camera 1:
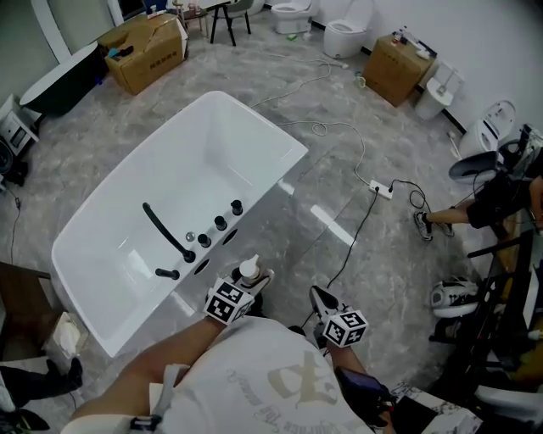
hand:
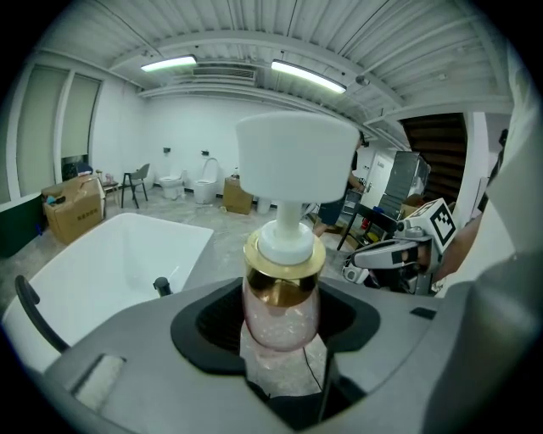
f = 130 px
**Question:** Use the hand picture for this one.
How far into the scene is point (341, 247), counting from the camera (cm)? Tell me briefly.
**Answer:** Estimated at 209 centimeters.

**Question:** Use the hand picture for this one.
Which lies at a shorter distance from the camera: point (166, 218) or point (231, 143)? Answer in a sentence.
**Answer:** Point (166, 218) is closest.

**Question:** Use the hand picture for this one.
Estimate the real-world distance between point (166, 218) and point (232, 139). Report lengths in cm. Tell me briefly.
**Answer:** approx 222 centimeters

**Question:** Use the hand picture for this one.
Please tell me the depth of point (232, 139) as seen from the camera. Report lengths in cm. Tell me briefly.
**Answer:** Around 268 centimeters.

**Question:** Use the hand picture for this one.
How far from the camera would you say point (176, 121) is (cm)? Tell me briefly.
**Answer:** Somewhere near 232 centimeters.

